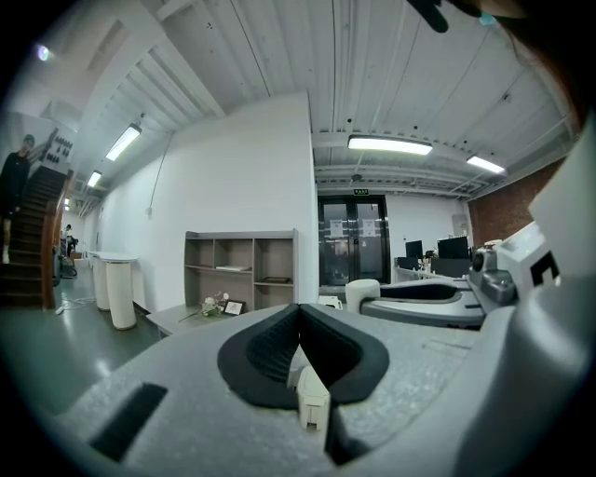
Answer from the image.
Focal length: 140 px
How much is the distance from point column 283, row 274 to the white wall at column 232, row 177? [metres] Just the number.
0.91
Assess if point column 351, row 228 is at a larger distance from the camera than the white wall at column 232, row 177. Write 1 for yes and 0 for no.
1
Figure out the depth difference between point column 330, row 211 and the closer point column 330, row 151
[metres] Just the number.
1.52
Where along the depth axis is point column 402, row 142, counting from the camera? [metres] Just the number.
1.33
Estimate the camera's range to point column 283, row 274. [metres] Just the number.
0.94
Where along the depth axis is point column 388, row 231, counting from the camera? [metres] Just the number.
3.51
Kindly provide the distance between point column 330, row 211 and point column 351, row 228. [metres] Just the number.
0.77
In three-dimensional space, how far apart are point column 388, row 231 and point column 374, row 271? [metres] Just the number.
1.18
